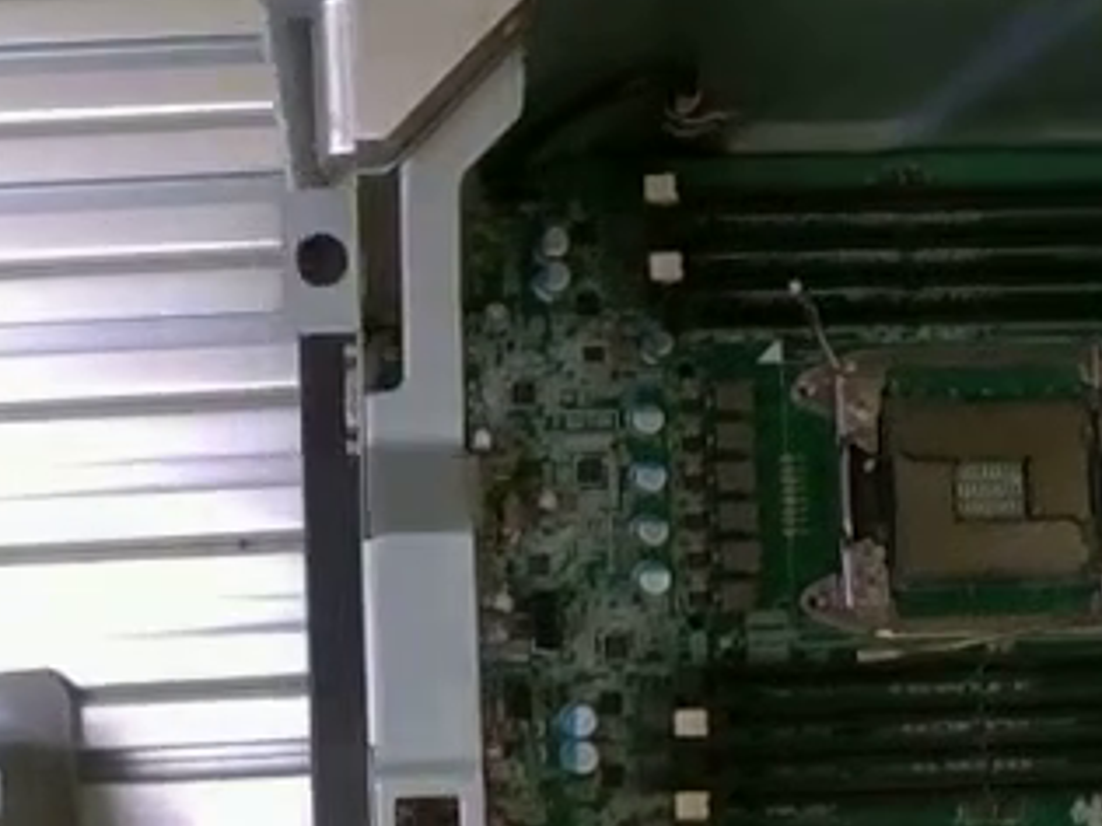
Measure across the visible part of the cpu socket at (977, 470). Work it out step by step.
True span ≈ 7.5 cm
Edge pixels: (973, 352), (983, 636)
Apparent span = sqrt((983 - 973)^2 + (636 - 352)^2) = 284 px
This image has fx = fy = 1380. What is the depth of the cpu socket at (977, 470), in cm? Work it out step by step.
Distance from the camera = focal length * true span / apparent span = 1380 * 7.5 / 284 = 36.4 cm
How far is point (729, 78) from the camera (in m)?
0.321
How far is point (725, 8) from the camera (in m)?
0.273
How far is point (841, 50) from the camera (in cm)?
30.4
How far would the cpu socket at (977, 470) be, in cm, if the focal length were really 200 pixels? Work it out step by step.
Distance from the camera = focal length * true span / apparent span = 200 * 7.5 / 284 = 5.3 cm
